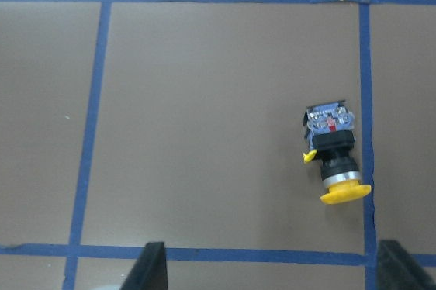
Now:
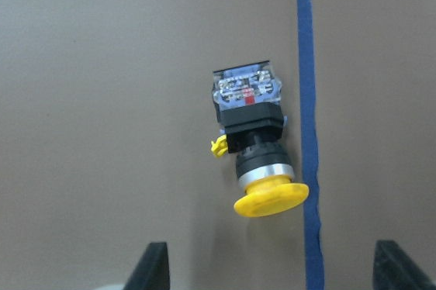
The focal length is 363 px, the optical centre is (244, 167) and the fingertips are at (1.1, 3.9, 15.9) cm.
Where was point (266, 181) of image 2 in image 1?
[344, 183]
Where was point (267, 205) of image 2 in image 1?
[344, 198]
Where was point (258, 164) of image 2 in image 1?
[338, 172]
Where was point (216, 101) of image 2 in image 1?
[309, 128]
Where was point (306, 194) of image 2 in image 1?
[369, 191]
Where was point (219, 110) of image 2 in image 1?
[312, 134]
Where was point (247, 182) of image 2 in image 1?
[330, 183]
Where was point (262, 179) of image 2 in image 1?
[341, 182]
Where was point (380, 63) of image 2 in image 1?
[420, 97]
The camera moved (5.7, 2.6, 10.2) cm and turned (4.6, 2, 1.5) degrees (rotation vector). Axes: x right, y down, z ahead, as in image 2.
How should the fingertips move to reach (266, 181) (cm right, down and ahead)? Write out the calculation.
In image 1: (344, 183)
Lens distortion: small
Without the rotation = (344, 183) rotated by (-4.6, -2, -1.5) degrees = (332, 210)
Parallax in x = 332 − 266 = 66 px
Pixels from centre = 332 − 244 = 88 px
Depth = (focal length × move right − pixels from centre × move ahead) ÷ parallax = (363 × 5.7 − 88 × 10.2) ÷ 66 = (2069.1 − 897.6) ÷ 66 = 1171.5 ÷ 66 = 17.8 cm
Right of the camera = (x − centre x) × depth ÷ focal length = (266 − 244) × 17.8 ÷ 363 = 1.1 cm
Down from the camera = (y − centre y) × depth ÷ focal length = (181 − 167) × 17.8 ÷ 363 = 0.7 cm
Offset = (right, down, depth) − fingertips = (1.1, 0.7, 17.8) − (1.1, 3.9, 15.9) = (0.0, -3.2, 1.9) cm
If I closed now, would that point be between the fingertips? no
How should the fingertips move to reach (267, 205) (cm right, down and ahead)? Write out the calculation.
In image 1: (344, 198)
Lens distortion: small
Without the rotation = (344, 198) rotated by (-4.6, -2, -1.5) degrees = (333, 225)
Parallax in x = 333 − 267 = 66 px
Pixels from centre = 333 − 244 = 89 px
Depth = (focal length × move right − pixels from centre × move ahead) ÷ parallax = (363 × 5.7 − 89 × 10.2) ÷ 66 = (2069.1 − 907.8) ÷ 66 = 1161.3 ÷ 66 = 17.6 cm
Right of the camera = (x − centre x) × depth ÷ focal length = (267 − 244) × 17.6 ÷ 363 = 1.1 cm
Down from the camera = (y − centre y) × depth ÷ focal length = (205 − 167) × 17.6 ÷ 363 = 1.8 cm
Offset = (right, down, depth) − fingertips = (1.1, 1.8, 17.6) − (1.1, 3.9, 15.9) = (0.0, -2.1, 1.7) cm
If I closed now, would that point be between the fingertips? no
